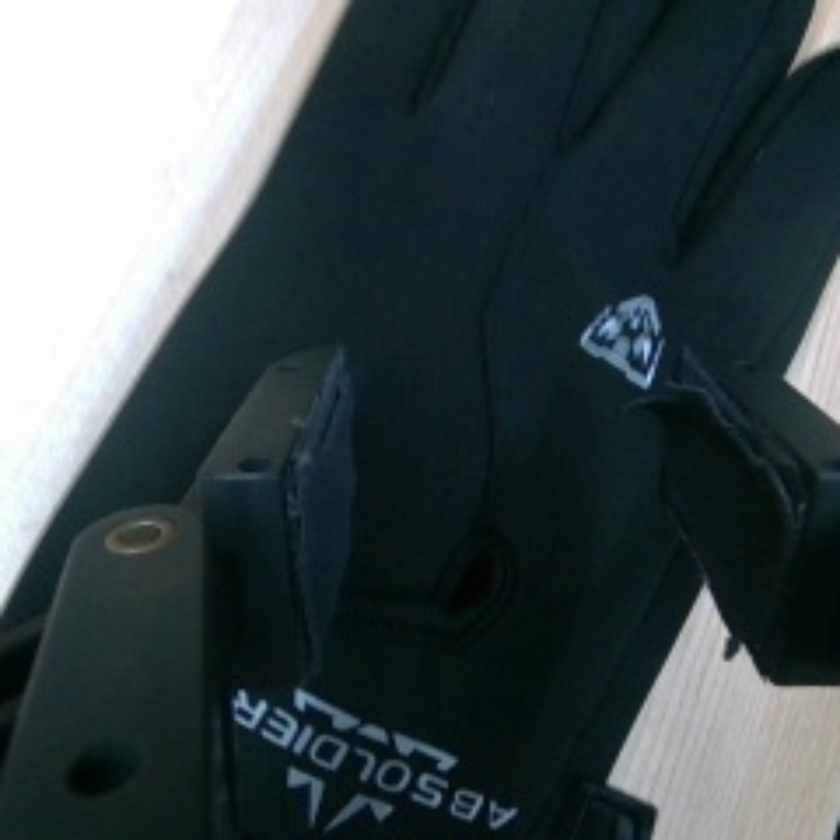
Query: If we moved the small white emblem instead of the camera, which way sideways would it need to go to be horizontally centred in the photo?
Result: Left.
Query: In camera-relative terms, what left/right, up/down and forward/back movement carries the black glove seen at [558, 225] to the position of the small white emblem seen at [624, 330]? Measure in cm.
Result: Right 1.2 centimeters; down 2.1 centimeters; back 0.5 centimeters.
Query: Does the small white emblem come in narrower than 3.3 centimeters? Return a boolean.
Result: True
